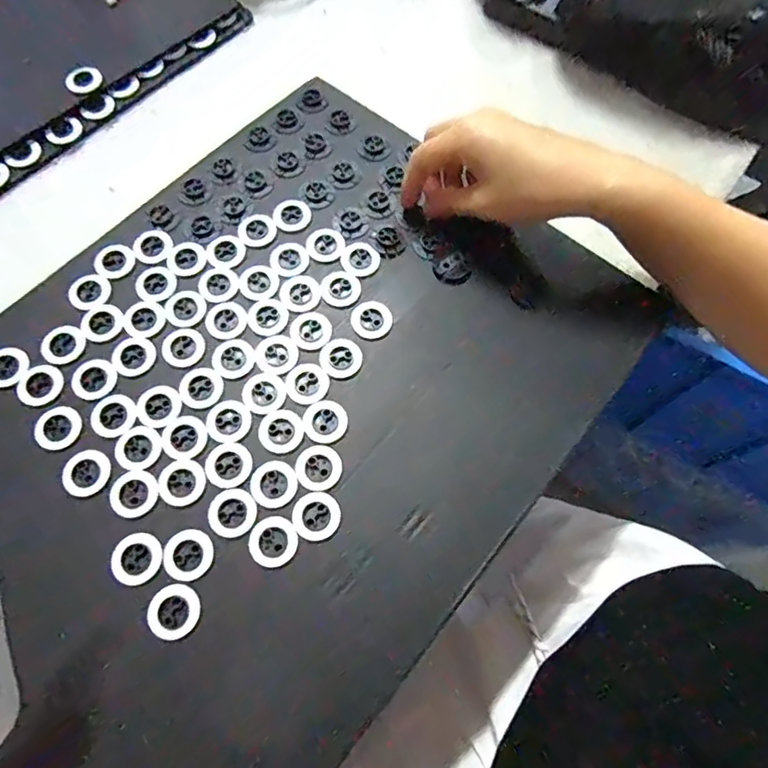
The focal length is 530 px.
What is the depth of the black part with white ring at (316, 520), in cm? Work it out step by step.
Endpoints: (316, 492), (316, 542)
True size ≈ 3.1 cm
Apparent size = 542 − 492 = 50 px
Depth = focal length × true size ÷ apparent size = 530 × 3.1 ÷ 50 = 32.9 cm
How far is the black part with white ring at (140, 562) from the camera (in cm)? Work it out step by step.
Endpoints: (136, 533), (136, 587)
True size ≈ 3.2 cm
Apparent size = 587 − 533 = 54 px
Depth = focal length × true size ÷ apparent size = 530 × 3.2 ÷ 54 = 31.4 cm
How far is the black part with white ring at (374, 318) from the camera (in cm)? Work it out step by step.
Endpoints: (350, 320), (393, 320)
True size ≈ 3.0 cm
Apparent size = 393 − 350 = 43 px
Depth = focal length × true size ÷ apparent size = 530 × 3.0 ÷ 43 = 37.0 cm
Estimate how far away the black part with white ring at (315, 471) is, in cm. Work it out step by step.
Endpoints: (294, 468), (342, 468)
True size ≈ 3.0 cm
Apparent size = 342 − 294 = 48 px
Depth = focal length × true size ÷ apparent size = 530 × 3.0 ÷ 48 = 33.1 cm
